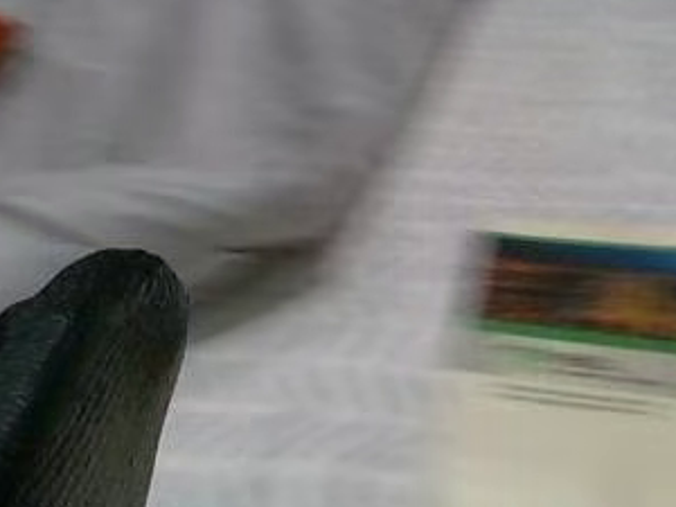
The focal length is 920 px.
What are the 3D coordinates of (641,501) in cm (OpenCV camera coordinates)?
(7.4, 6.0, 22.0)

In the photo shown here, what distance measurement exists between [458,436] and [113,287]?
0.573 feet

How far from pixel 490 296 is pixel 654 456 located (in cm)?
7.7

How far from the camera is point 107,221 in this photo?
276mm

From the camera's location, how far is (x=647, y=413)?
0.783 feet

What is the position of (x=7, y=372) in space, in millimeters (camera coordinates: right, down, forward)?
(-25, 9, 71)

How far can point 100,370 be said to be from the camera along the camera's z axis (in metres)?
0.076

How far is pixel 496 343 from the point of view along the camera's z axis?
269mm

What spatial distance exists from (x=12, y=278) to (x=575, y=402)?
160 mm

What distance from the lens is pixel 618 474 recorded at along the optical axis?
0.227 meters

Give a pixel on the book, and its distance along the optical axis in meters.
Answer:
[629,413], 0.240 meters

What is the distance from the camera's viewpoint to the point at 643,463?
228 mm

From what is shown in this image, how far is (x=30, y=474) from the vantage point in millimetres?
64

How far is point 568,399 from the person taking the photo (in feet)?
0.810
